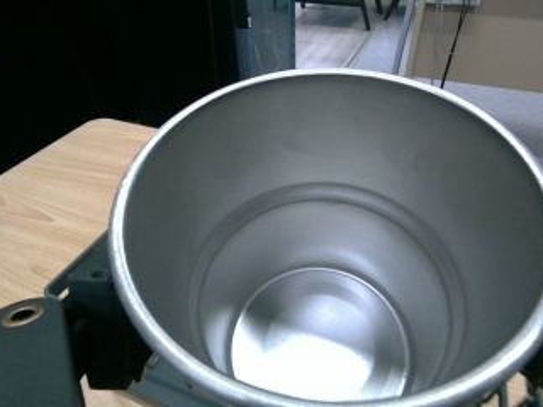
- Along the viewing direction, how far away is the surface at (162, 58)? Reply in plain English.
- Maybe 1.26 m.
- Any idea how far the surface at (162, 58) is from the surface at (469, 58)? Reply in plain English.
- I get 1.09 m.
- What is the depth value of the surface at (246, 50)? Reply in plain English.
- Roughly 1.46 m from the viewpoint.
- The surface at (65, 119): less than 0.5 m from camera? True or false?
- false
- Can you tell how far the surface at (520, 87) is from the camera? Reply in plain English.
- Approximately 1.31 m.
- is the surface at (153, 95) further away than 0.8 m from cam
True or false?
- true
